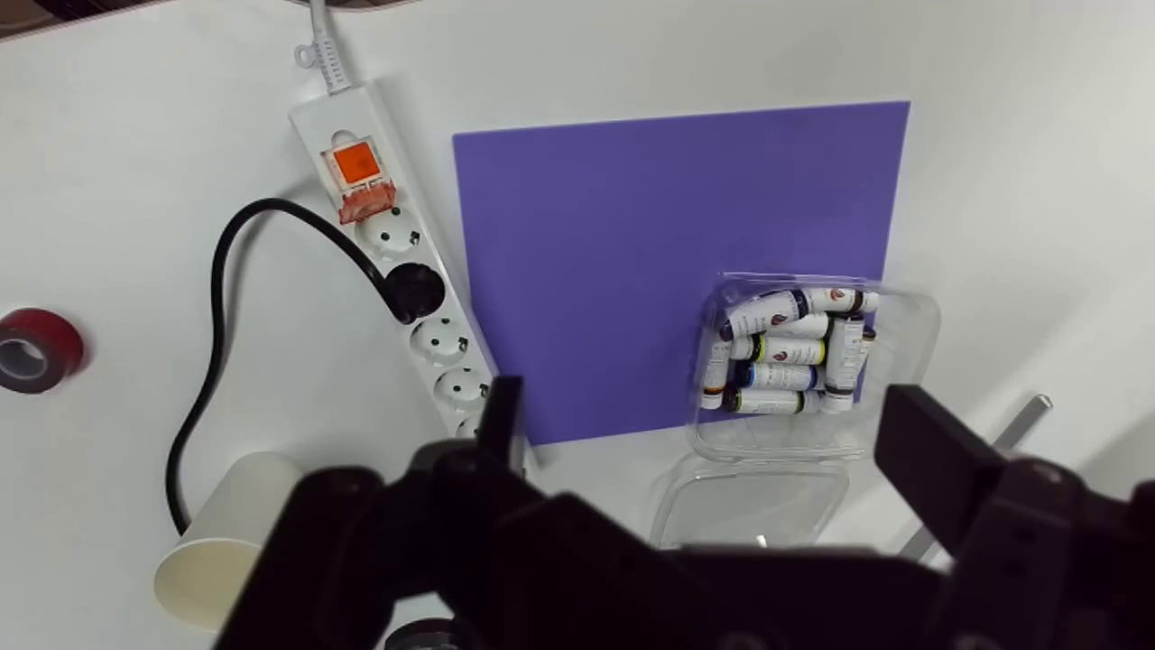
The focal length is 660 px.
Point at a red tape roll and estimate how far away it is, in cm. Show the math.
Location: (63, 343)
Opposite edges: (43, 310), (43, 392)
Size in the image = 392 − 310 = 82 px
Real size ≈ 5.4 cm
Distance = focal length × real size ÷ size in the image = 660 × 5.4 ÷ 82 = 43.5 cm
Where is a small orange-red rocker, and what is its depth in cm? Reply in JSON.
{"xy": [358, 162], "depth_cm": 39.5}
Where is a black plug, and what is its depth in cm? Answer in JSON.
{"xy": [415, 291], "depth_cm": 42.3}
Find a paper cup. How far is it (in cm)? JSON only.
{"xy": [239, 506], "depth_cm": 45.0}
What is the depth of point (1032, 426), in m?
0.637
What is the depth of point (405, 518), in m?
0.110
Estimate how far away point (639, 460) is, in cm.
58.3
